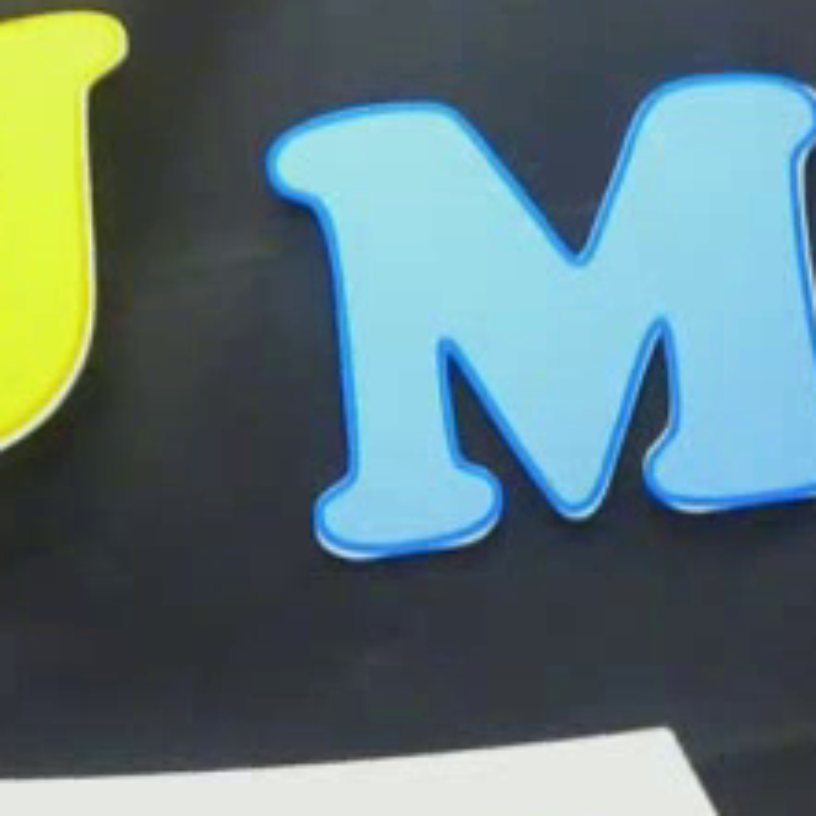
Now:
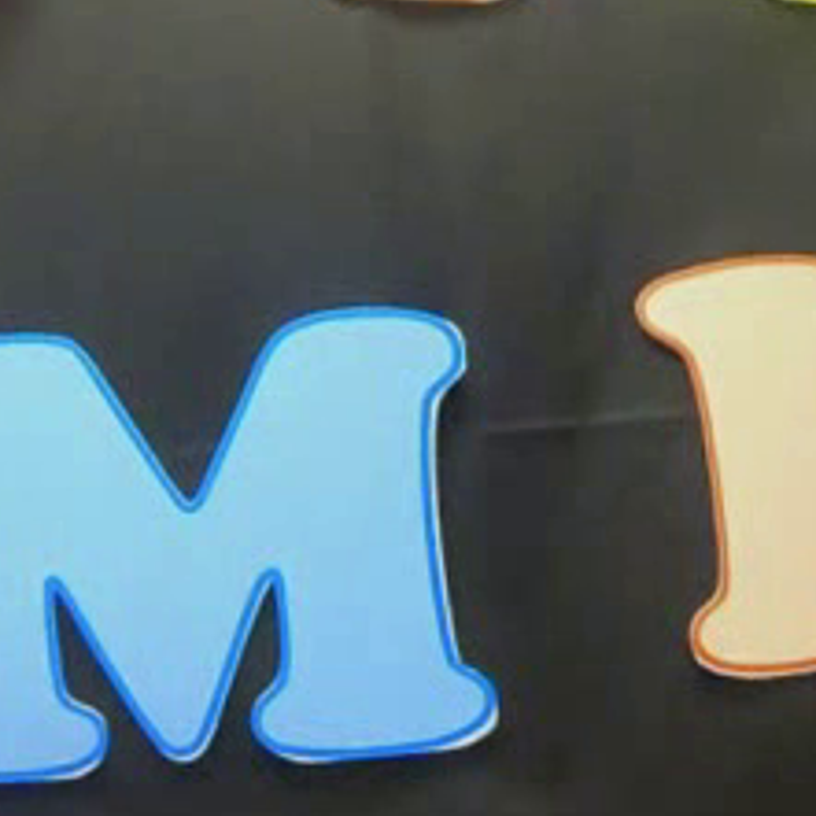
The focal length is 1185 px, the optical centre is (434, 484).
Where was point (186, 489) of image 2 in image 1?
[574, 244]
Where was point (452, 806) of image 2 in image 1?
out of view
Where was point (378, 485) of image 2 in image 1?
[754, 238]
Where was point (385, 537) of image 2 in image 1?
[764, 287]
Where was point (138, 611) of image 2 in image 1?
[532, 367]
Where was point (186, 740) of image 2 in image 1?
[581, 495]
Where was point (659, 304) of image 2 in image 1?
out of view
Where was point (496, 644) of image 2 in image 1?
out of view
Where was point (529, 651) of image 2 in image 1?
out of view
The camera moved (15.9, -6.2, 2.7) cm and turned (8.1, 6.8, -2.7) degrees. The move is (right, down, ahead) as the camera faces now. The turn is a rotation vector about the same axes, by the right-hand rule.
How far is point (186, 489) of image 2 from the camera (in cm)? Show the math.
In image 1: (574, 244)
Lens distortion: too large to triangulate
Depth ≈ 72.2 cm
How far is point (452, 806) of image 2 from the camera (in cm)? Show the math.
In image 1: out of view, so can't triangulate
Depth ≈ 72.4 cm
